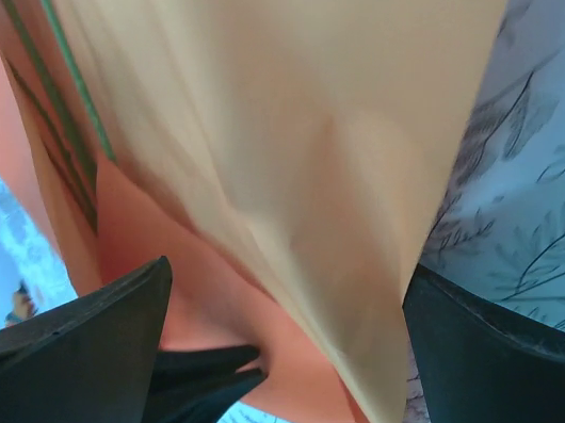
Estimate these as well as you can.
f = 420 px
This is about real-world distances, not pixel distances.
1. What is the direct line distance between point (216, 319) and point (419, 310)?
approx. 6.2in
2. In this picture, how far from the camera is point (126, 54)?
approx. 8.3in
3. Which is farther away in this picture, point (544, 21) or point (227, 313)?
point (227, 313)
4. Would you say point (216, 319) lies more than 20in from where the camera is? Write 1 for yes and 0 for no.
0
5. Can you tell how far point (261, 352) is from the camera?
approx. 9.5in
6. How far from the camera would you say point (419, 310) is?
approx. 5.0in
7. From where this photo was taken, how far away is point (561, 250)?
approx. 4.4in
